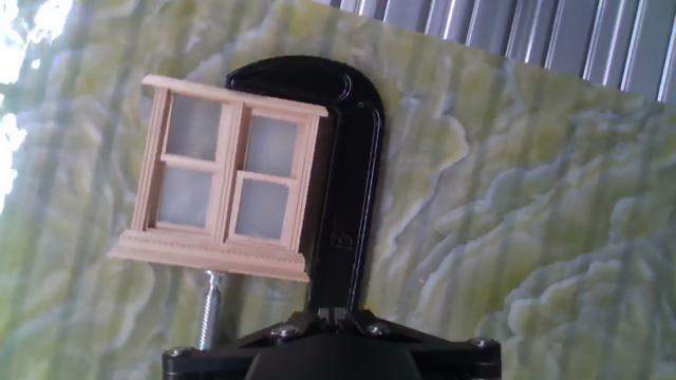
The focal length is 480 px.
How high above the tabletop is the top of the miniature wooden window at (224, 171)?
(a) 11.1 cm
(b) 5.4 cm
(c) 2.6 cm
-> (c) 2.6 cm
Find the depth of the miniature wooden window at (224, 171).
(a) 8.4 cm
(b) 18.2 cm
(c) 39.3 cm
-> (c) 39.3 cm
